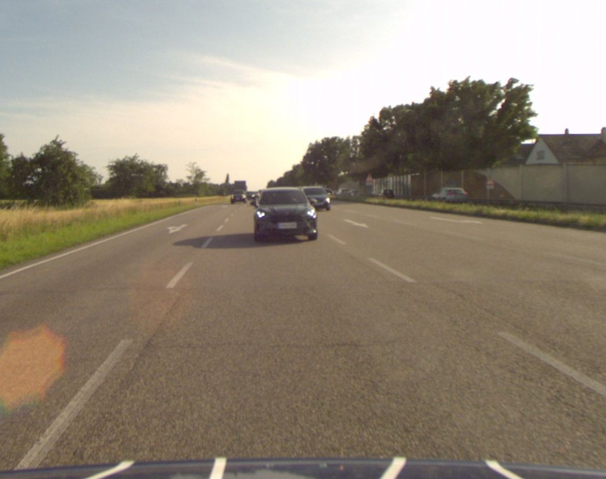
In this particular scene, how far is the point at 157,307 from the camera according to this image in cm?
753

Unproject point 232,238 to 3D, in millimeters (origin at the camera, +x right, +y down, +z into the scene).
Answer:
(-2365, -35, 16694)

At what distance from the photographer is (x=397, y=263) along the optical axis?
1118 centimetres

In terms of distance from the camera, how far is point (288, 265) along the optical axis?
11.0 metres

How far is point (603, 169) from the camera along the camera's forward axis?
36.3 meters

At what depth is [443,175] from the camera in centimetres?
6377

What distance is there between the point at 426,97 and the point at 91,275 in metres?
62.8

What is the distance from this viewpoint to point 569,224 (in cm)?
1852

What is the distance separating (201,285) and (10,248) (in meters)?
7.83

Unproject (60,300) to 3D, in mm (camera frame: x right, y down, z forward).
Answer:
(-3915, 974, 8045)

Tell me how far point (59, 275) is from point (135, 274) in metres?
1.61

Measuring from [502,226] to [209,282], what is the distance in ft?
39.5

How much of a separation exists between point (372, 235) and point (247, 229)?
17.5 feet

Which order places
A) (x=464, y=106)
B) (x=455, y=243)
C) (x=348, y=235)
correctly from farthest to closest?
(x=464, y=106) → (x=348, y=235) → (x=455, y=243)

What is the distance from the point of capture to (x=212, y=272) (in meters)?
10.3

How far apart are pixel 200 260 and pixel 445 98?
57469 mm

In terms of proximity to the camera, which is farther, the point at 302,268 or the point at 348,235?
the point at 348,235

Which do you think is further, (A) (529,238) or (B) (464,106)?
(B) (464,106)

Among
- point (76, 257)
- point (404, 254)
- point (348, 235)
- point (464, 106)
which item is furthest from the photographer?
point (464, 106)

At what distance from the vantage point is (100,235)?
18.5m

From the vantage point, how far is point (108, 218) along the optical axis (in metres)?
27.8

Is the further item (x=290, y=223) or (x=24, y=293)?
(x=290, y=223)

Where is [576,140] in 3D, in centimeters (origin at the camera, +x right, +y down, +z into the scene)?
(4003, -1517, 8636)
